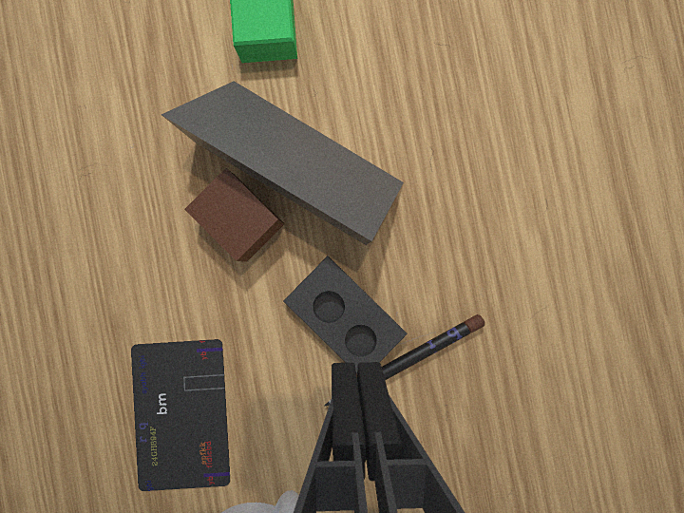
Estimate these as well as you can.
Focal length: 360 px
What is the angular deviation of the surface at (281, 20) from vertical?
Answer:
Approx. 90 deg.
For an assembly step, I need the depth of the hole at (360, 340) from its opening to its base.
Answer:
Approx. 0.008 m.
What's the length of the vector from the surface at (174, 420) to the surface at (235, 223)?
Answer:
Approx. 0.123 m.
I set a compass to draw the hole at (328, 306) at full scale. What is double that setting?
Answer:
Approx. 0.018 m.
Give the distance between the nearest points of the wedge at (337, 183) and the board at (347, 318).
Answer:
Approx. 0.017 m.
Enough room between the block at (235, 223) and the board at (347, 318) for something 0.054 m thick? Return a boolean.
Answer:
False
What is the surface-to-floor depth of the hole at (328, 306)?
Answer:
Approx. 0.009 m.
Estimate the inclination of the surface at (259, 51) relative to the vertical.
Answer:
Approx. 0 deg.
